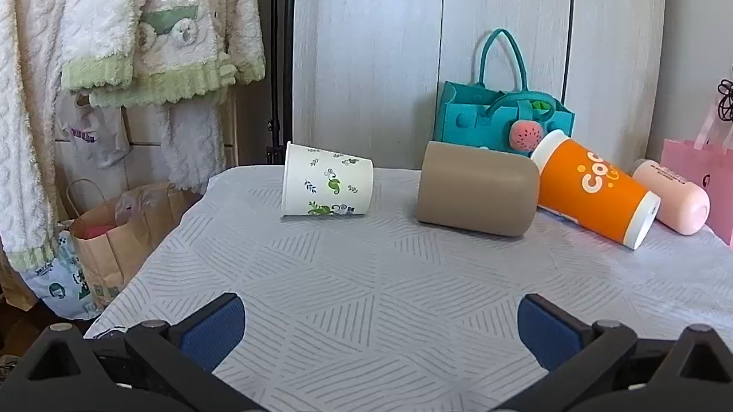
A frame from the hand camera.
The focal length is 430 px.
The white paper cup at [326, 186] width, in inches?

3.2 in.

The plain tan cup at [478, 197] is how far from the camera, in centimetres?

36.3 cm.

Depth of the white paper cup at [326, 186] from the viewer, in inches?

14.8 in.

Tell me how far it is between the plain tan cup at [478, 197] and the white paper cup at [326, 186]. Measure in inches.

5.2 in.

